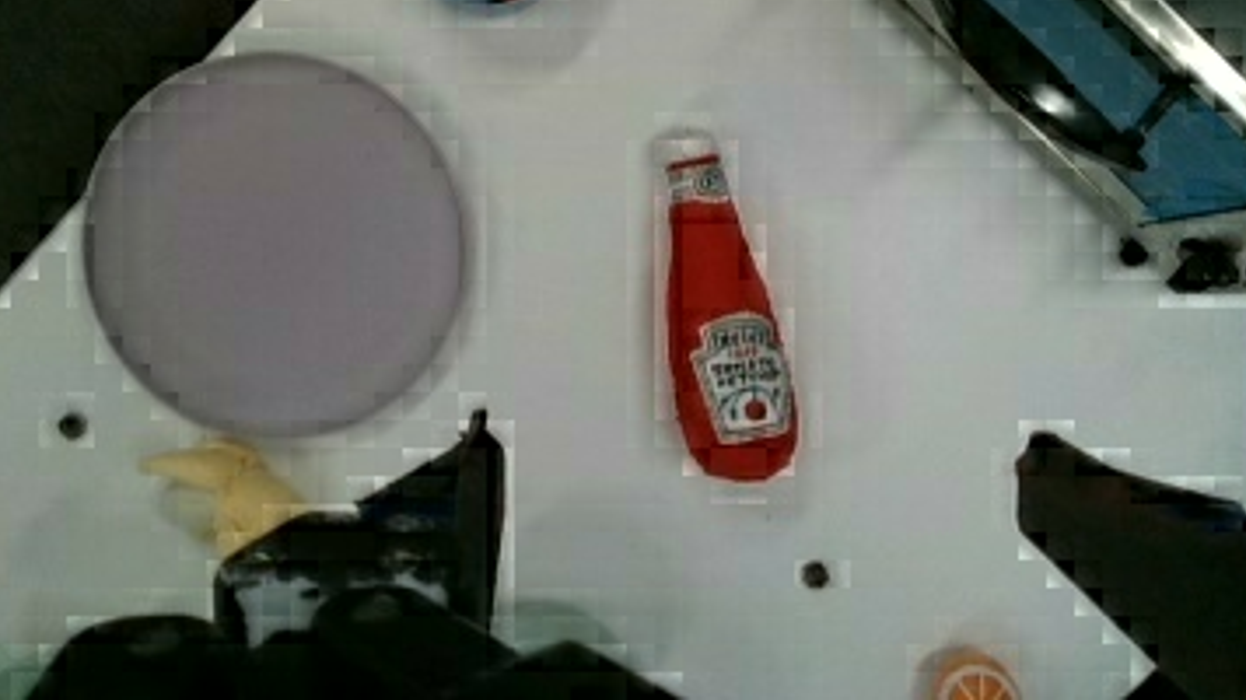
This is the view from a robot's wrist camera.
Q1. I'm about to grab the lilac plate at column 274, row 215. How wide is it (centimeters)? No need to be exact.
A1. Around 22 cm.

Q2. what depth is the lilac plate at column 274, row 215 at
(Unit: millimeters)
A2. Around 631 mm.

